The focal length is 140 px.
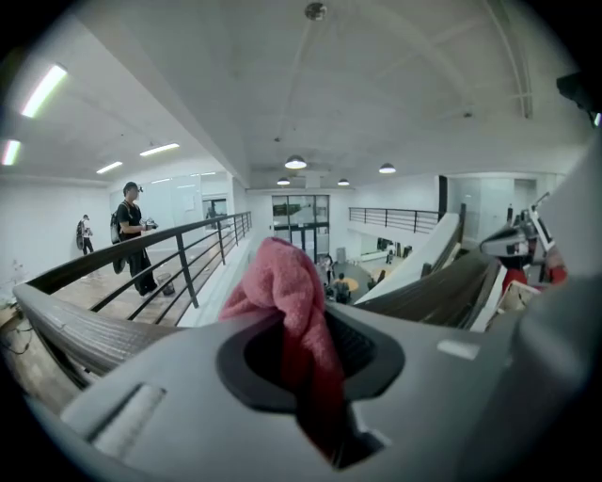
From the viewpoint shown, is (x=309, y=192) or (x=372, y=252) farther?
(x=372, y=252)

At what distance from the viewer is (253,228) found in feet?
23.53

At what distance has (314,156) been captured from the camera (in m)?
5.70

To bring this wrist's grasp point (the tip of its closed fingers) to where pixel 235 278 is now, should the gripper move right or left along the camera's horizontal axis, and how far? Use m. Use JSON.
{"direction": "left", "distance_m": 1.075}

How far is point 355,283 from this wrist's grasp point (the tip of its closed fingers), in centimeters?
577.4

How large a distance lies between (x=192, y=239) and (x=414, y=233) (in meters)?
7.53

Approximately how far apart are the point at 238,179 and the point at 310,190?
4374mm

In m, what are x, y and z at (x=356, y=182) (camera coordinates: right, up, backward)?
(2.975, 2.737, -7.068)

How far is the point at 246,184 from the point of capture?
5.62 metres

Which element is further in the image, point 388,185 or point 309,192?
point 309,192

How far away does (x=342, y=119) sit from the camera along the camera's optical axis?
3.23 metres

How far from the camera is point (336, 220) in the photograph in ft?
27.93

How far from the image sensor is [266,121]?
3.24 meters

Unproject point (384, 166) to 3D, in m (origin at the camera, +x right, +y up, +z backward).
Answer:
(2.590, 2.098, -3.816)

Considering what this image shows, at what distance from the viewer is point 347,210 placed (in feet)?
27.96

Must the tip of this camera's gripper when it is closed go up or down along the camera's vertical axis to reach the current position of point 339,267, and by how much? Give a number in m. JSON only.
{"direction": "down", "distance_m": 2.070}

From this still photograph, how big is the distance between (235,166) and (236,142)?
0.63m

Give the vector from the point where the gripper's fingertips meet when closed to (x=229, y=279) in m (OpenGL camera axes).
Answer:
(-1.068, -0.631, -1.788)

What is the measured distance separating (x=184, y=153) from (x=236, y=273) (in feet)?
14.80

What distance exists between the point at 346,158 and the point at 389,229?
12.075 ft

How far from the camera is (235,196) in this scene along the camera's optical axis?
4.27 m

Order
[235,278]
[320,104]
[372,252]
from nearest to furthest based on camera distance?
1. [235,278]
2. [320,104]
3. [372,252]

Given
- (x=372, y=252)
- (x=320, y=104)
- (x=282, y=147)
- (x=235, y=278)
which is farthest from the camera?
(x=372, y=252)

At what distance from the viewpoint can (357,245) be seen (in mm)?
9057

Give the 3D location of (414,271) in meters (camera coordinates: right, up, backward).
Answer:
(2.238, -0.771, -2.313)

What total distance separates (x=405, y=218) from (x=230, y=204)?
6.21 metres

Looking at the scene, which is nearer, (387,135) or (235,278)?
(235,278)
